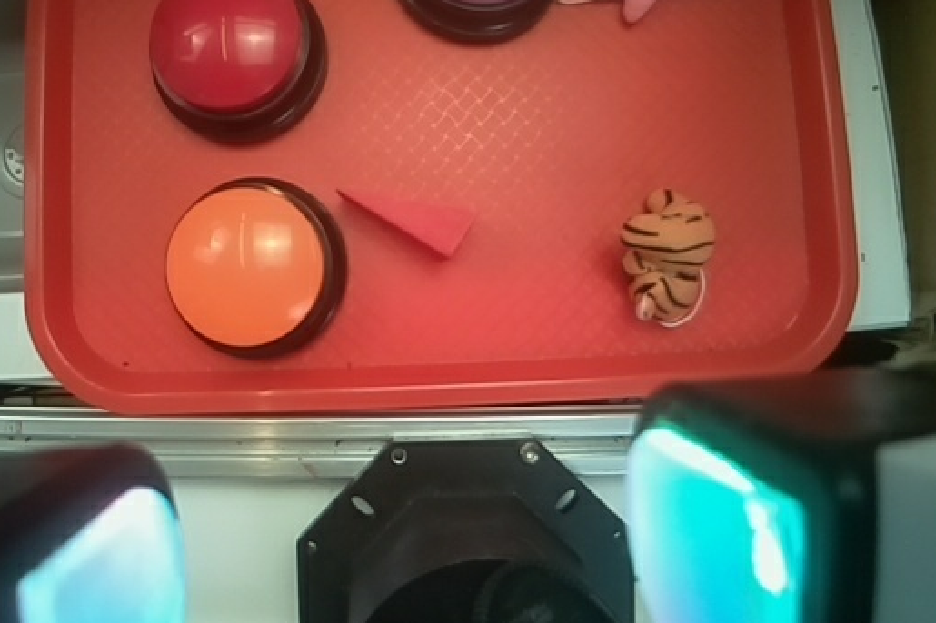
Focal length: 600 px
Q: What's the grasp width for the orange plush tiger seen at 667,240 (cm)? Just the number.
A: 3.3
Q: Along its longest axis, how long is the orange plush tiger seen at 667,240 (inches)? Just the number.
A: 2.3
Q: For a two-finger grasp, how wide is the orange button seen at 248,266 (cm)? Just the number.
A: 7.4
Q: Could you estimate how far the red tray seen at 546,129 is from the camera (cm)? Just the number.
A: 30.5
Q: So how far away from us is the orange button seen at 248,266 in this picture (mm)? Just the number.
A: 268
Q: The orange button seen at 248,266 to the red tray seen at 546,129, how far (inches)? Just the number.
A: 6.4
